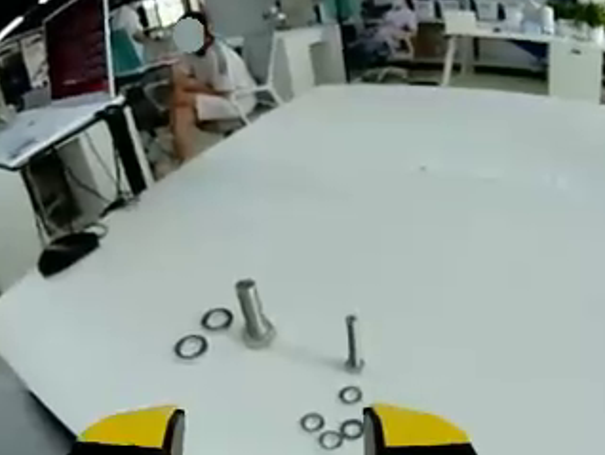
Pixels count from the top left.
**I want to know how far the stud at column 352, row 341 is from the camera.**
Roughly 31.7 cm.

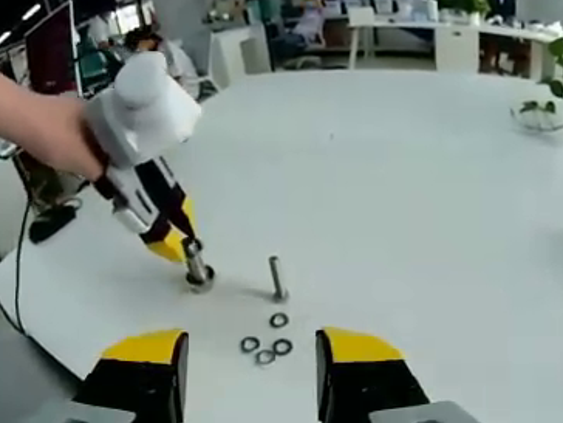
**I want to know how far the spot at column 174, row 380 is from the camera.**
Roughly 7.8 cm.

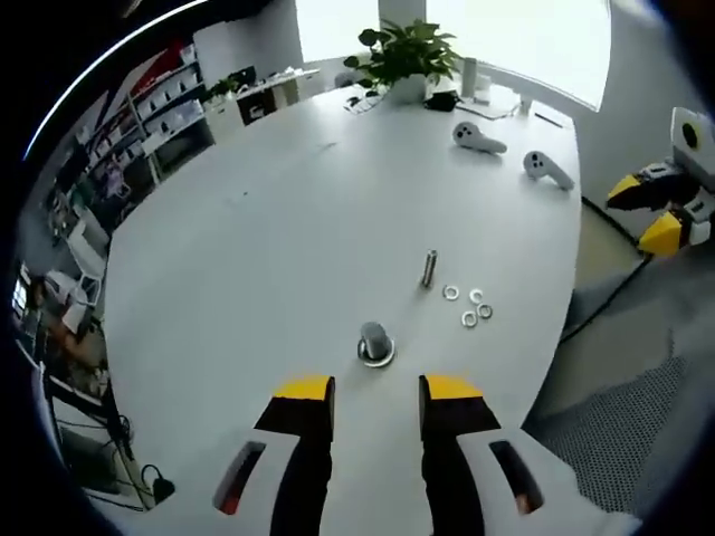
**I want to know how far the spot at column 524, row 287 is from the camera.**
Roughly 27.2 cm.

